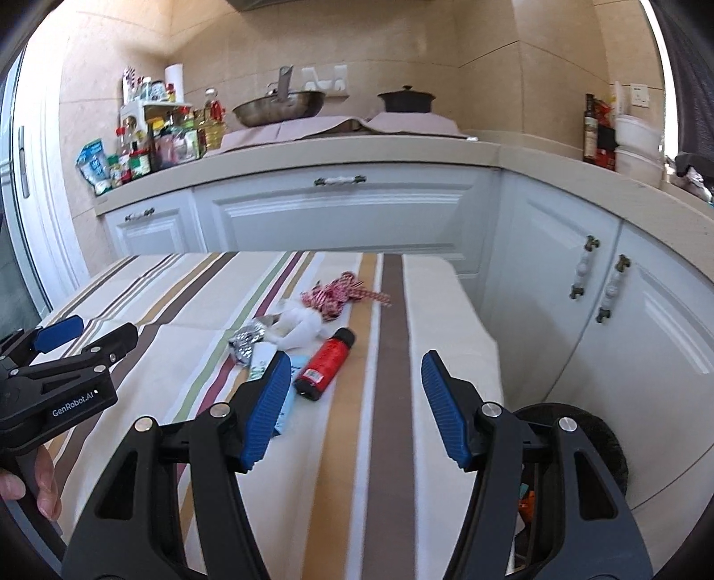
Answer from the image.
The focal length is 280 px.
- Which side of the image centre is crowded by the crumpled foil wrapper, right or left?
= left
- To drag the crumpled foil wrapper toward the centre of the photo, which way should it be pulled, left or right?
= right
